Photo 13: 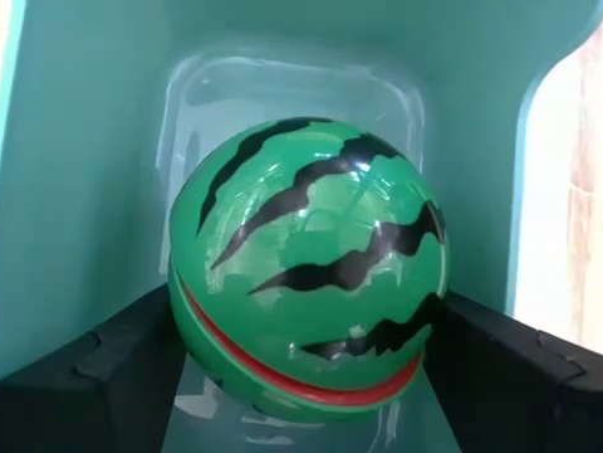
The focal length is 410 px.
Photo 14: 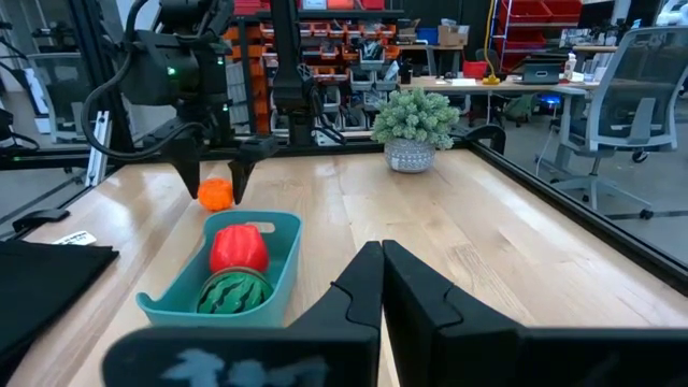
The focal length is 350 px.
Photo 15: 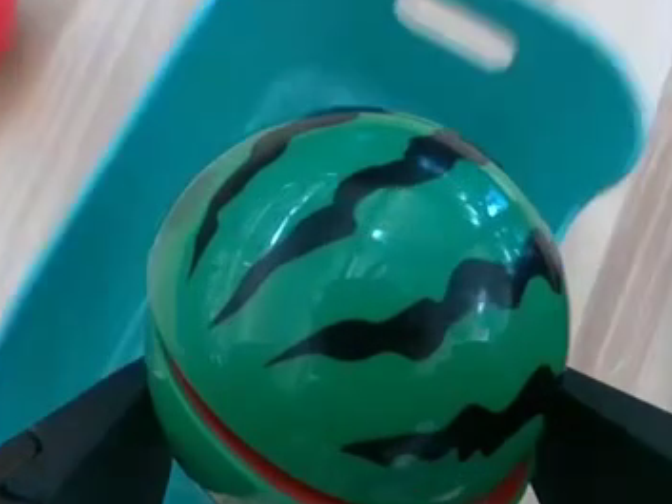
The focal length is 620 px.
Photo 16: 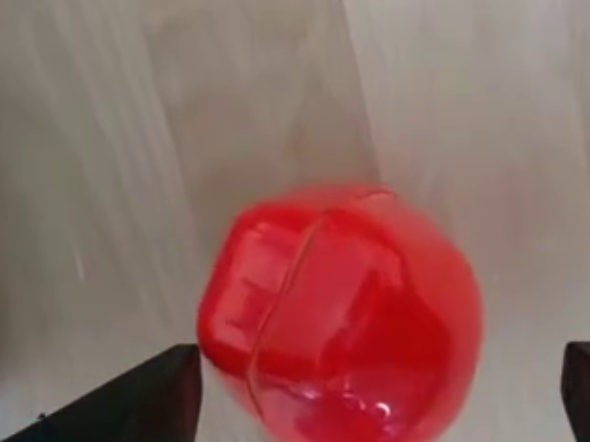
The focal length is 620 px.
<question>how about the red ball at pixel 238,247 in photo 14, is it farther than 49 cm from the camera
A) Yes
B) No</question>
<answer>B)</answer>
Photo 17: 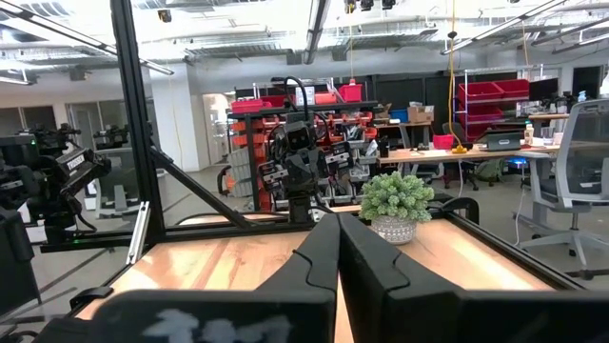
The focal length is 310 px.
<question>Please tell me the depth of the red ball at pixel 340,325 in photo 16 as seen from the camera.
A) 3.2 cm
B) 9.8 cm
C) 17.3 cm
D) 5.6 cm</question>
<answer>B)</answer>
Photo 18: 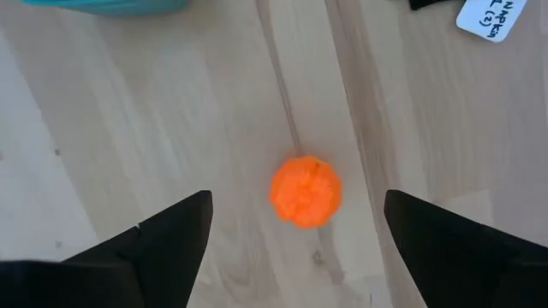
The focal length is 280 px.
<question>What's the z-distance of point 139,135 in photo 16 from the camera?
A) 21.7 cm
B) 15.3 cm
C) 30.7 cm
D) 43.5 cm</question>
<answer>B)</answer>
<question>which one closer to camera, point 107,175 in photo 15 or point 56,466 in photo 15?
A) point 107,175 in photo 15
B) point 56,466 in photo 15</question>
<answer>B)</answer>
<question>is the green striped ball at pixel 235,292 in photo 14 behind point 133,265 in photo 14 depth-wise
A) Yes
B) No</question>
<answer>B)</answer>
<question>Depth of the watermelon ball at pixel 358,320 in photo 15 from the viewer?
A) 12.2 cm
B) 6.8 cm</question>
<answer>B)</answer>
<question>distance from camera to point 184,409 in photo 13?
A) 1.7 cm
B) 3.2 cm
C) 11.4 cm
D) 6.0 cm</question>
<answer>C)</answer>
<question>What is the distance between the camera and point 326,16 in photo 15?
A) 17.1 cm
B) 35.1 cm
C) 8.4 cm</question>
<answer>A)</answer>
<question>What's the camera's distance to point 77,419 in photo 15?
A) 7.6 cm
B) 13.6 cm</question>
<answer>A)</answer>
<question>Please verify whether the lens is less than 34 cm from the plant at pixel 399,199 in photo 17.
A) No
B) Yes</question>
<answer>A)</answer>
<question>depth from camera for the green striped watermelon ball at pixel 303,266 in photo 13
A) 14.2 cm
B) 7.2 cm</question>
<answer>B)</answer>
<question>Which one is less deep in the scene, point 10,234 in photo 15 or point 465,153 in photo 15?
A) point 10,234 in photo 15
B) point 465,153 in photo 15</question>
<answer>B)</answer>
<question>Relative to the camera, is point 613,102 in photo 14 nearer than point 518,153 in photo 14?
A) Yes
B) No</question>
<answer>A)</answer>
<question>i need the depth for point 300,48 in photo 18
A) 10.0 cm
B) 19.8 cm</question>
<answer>B)</answer>
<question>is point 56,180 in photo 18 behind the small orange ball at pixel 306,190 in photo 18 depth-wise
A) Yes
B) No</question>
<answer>A)</answer>
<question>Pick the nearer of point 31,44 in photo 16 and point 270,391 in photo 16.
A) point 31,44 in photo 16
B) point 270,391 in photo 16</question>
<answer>B)</answer>
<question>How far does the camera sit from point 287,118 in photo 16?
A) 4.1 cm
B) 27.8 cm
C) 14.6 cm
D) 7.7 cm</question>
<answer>C)</answer>
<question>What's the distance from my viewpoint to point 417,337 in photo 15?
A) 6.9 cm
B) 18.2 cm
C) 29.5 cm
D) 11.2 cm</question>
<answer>A)</answer>
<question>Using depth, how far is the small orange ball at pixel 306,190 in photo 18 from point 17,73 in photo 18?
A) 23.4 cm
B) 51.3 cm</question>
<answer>A)</answer>
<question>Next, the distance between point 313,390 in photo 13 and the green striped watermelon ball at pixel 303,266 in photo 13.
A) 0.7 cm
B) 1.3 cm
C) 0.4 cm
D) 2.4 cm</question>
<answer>D)</answer>
